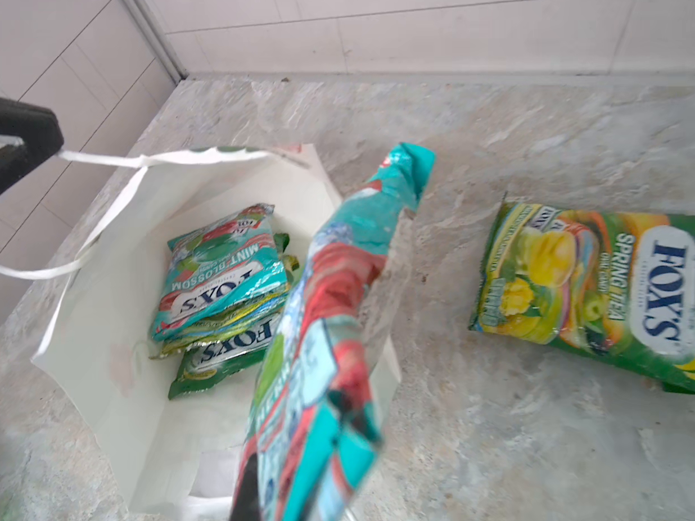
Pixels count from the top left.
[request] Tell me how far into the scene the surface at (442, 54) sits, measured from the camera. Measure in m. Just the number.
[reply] 0.56
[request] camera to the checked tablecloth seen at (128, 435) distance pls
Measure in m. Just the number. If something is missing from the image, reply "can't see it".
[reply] can't see it
